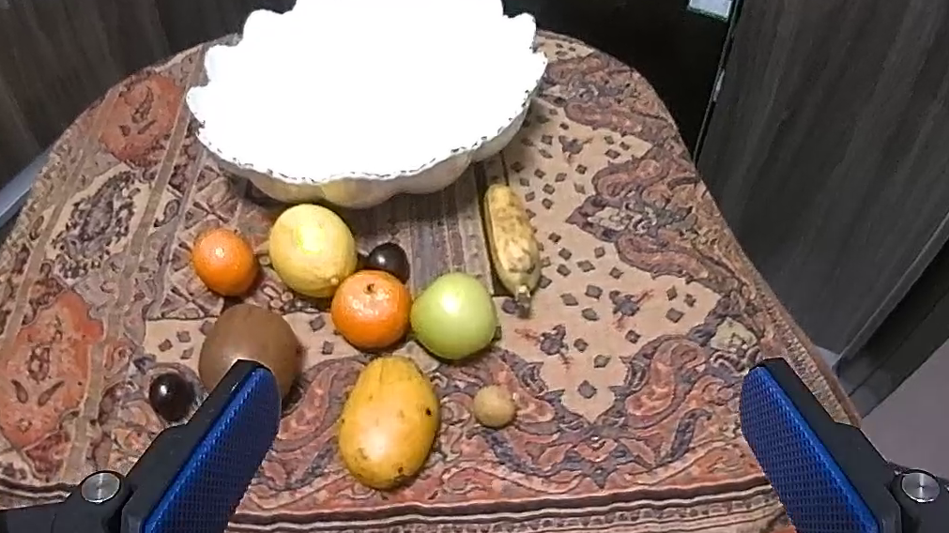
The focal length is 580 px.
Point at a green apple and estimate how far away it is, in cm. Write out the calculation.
Pixel: (454, 313)
Edges: (412, 333), (494, 302)
Size in the image = √((494 - 412)² + (333 - 302)²) = 88 px
Actual size ≈ 5.0 cm
Depth = focal length · actual size / size in the image = 580 · 5.0 / 88 = 33.0 cm
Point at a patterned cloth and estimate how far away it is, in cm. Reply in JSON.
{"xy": [642, 301], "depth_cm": 35.9}
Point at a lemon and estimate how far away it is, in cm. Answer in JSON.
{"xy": [312, 248], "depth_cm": 33.0}
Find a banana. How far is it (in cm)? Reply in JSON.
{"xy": [510, 240], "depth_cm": 36.5}
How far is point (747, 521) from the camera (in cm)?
25.5
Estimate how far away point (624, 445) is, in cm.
29.0
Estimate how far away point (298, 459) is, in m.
0.278
